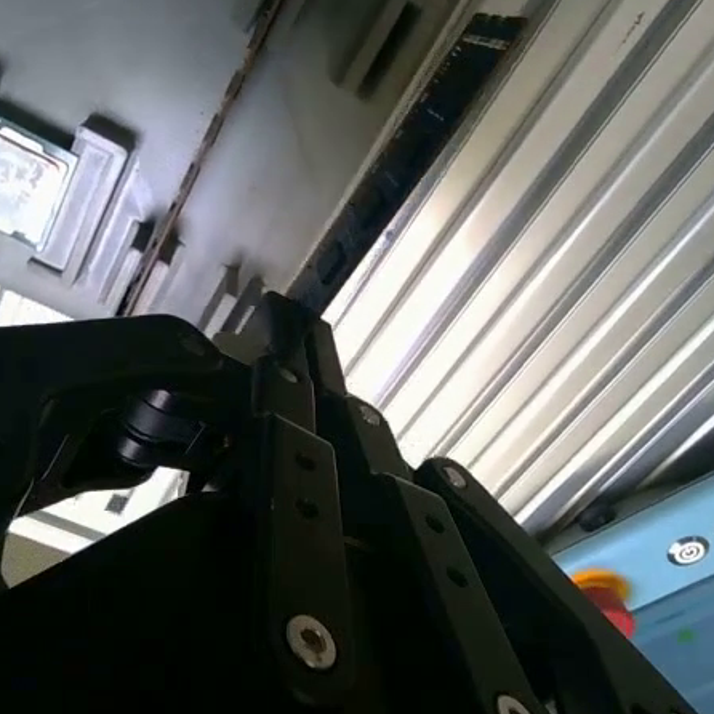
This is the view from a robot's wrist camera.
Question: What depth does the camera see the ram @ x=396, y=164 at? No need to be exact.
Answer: about 0.14 m

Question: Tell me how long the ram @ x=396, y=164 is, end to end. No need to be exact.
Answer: about 0.08 m

